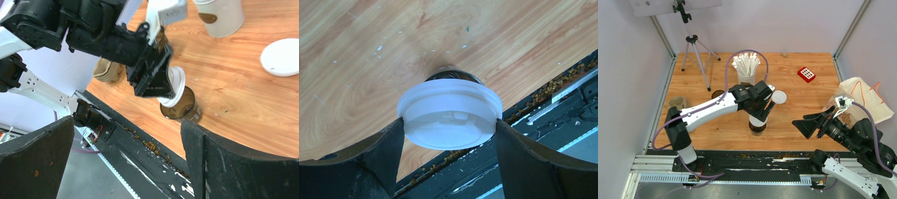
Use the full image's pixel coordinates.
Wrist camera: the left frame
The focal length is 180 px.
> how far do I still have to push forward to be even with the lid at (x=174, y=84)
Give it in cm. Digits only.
16.3
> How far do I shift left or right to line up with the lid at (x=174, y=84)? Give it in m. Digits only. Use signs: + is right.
+0.084
